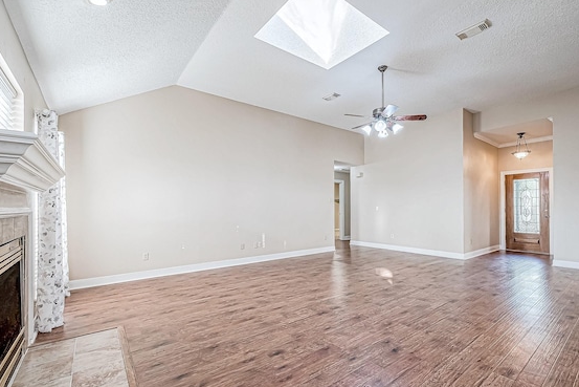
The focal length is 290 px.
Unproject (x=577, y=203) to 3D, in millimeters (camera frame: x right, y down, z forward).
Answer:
(5500, 202, 5231)

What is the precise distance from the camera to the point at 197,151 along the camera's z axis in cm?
567

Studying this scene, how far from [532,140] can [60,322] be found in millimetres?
9982

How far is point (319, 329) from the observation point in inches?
110

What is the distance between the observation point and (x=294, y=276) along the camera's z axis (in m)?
5.00

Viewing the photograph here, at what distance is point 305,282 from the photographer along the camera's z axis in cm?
457

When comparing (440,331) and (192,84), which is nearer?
(440,331)

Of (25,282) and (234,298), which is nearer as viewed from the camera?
(25,282)

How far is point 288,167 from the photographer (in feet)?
22.9

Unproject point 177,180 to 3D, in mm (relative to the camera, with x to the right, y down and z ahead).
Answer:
(-2020, -218, 5428)

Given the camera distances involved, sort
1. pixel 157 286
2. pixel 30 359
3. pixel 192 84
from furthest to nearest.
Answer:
pixel 192 84 > pixel 157 286 > pixel 30 359

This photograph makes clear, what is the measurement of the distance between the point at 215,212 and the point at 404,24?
439 centimetres

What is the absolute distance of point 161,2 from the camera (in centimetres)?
271

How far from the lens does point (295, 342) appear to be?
8.40ft

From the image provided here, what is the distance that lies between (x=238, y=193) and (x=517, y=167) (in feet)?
24.3

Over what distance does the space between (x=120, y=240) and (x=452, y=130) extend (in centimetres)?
709

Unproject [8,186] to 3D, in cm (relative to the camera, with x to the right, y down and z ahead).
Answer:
(-187, -4, 206)

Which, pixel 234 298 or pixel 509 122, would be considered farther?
pixel 509 122

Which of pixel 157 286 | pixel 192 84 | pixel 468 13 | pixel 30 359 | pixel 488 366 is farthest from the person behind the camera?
pixel 192 84

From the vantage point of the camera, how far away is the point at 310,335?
2.69 m

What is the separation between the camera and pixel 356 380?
1.96 m

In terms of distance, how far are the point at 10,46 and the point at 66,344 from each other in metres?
2.54

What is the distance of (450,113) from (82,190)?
743 centimetres
